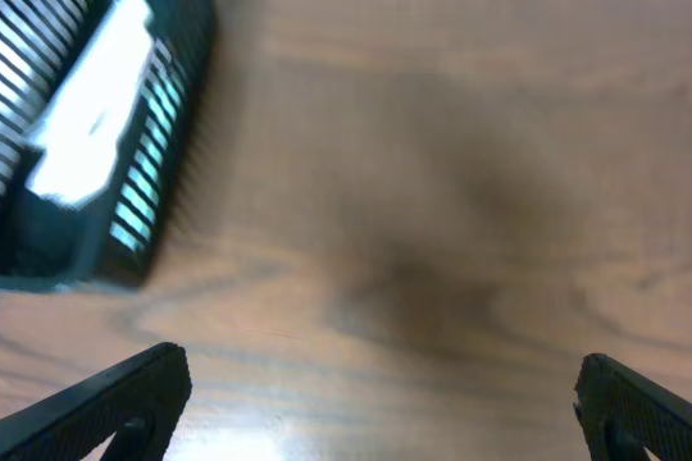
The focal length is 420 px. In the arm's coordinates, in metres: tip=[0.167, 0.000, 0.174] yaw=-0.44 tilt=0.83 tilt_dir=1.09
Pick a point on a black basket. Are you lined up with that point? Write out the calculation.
Black basket: at (51, 245)
Spot straight below the gripper: (366, 397)
Offset right in the image ~ -0.217 m
Offset up in the image ~ 0.093 m
Image right, in the arm's axes = (cos(yaw), sin(yaw)) = (cos(-0.44), sin(-0.44)) = (0.905, -0.426)
Image up, in the arm's axes = (-sin(yaw), cos(yaw)) = (0.426, 0.905)
Move = offset right * image right + offset up * image up = -0.217 * (0.905, -0.426) + 0.093 * (0.426, 0.905) = (-0.157, 0.177) m
Target = tip + move = (0.167, 0.000) + (-0.157, 0.177) = (0.010, 0.177) m
Length of the move = sqrt((-0.157)**2 + 0.177**2) = 0.237 m
Lined up (within 0.02 m)? 0.237 >= 0.02, so no
